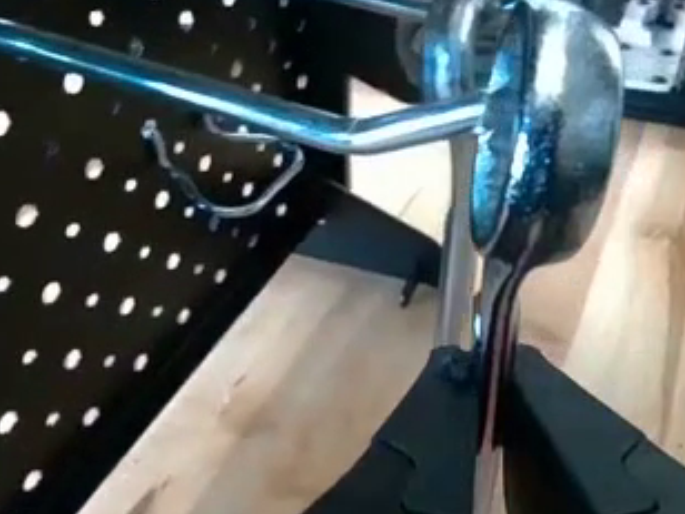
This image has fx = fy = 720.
- lens-to-point at (110, 245) distance: 24 cm
- the point at (150, 408) vs the point at (72, 341) nearer camera: the point at (72, 341)
- sensor-to-point at (412, 419) distance: 8 cm
- the point at (210, 281) depth value: 29 cm
- lens-to-point at (85, 428) distance: 25 cm
- the point at (214, 317) camera range: 29 cm
- straight-line distance the point at (110, 245) to the point at (85, 428): 6 cm
